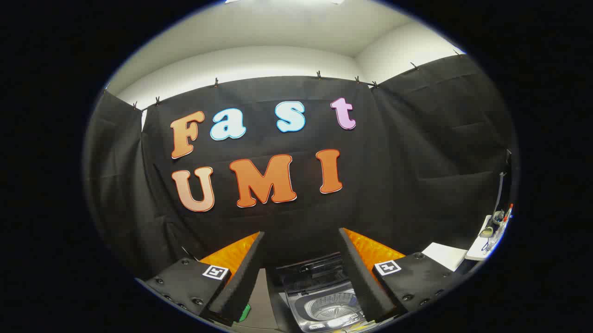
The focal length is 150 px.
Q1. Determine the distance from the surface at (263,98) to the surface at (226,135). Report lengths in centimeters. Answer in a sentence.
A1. A straight line from the surface at (263,98) to the surface at (226,135) would be 39.0 cm long.

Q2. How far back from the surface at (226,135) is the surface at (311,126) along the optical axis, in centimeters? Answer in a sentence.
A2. With the surface at (226,135) set to zero depth, the surface at (311,126) sits at 15.2 cm.

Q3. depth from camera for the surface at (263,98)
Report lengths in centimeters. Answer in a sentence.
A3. By my estimate, the surface at (263,98) is 90.6 cm from the camera.

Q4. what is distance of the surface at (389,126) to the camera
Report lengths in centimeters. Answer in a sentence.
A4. Measured from the camera, the surface at (389,126) is 104.9 cm away.

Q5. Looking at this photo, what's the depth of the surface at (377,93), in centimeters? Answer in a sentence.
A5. The surface at (377,93) lies at roughly 108.6 cm from the camera.

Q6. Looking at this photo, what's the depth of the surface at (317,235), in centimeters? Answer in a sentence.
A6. By my estimate, the surface at (317,235) is 92.9 cm from the camera.

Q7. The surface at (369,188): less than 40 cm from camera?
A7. no

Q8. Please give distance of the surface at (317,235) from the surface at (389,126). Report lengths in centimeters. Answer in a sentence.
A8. distance from the surface at (317,235) to the surface at (389,126) is roughly 113.8 cm

